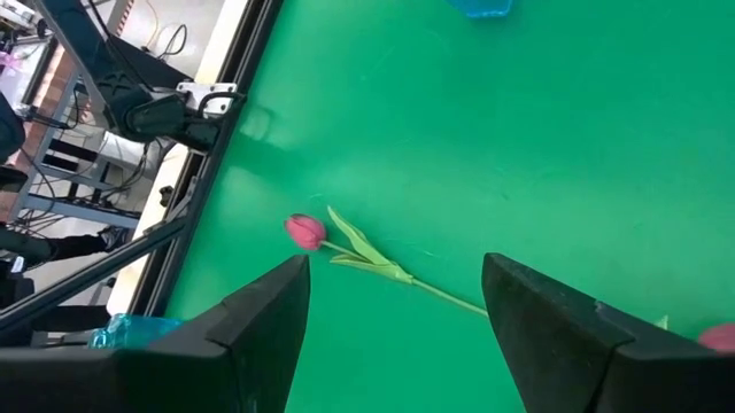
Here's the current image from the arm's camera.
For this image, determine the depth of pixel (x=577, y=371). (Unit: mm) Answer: Roughly 68 millimetres from the viewpoint.
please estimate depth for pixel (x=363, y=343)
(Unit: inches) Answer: That's 13.8 inches.
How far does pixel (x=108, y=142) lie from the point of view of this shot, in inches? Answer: Maybe 94.6 inches.
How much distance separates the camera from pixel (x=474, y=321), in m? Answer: Looks like 0.298 metres.
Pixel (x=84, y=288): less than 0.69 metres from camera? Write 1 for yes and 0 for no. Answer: 1
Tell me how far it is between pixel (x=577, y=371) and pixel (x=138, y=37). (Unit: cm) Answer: About 426.9 centimetres apart.
